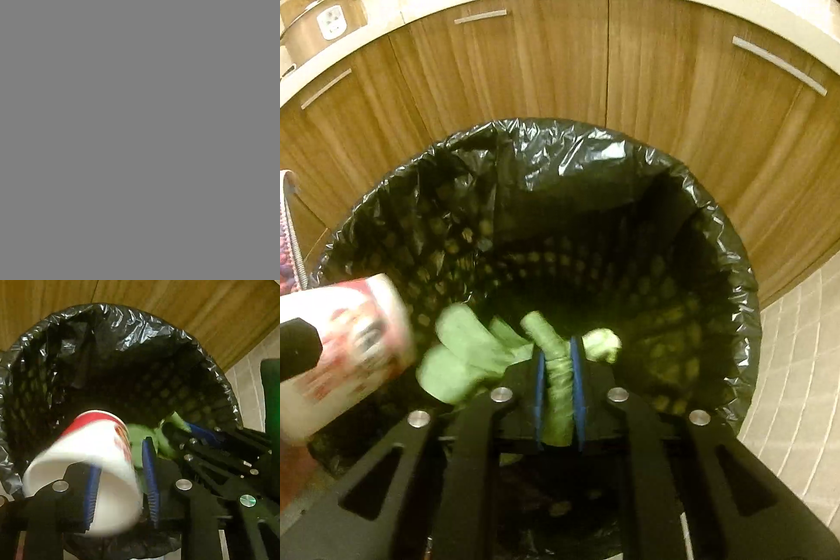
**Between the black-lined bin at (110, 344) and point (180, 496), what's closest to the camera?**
Point (180, 496)

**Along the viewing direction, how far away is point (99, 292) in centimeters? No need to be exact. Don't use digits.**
Forty-seven centimetres

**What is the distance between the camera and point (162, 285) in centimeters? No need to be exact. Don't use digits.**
Forty-four centimetres

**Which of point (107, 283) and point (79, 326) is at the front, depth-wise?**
Point (79, 326)

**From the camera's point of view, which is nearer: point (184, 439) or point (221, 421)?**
Point (184, 439)

